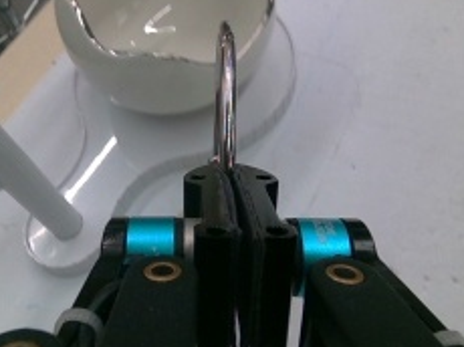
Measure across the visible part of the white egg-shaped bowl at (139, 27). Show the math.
Real span ≈ 12.0 cm
Opposite edges: (59, 27), (271, 27)
Span in pixels = 271 - 59 = 212 px
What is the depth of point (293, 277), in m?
0.081
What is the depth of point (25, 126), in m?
0.332
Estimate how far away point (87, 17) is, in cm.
26.1
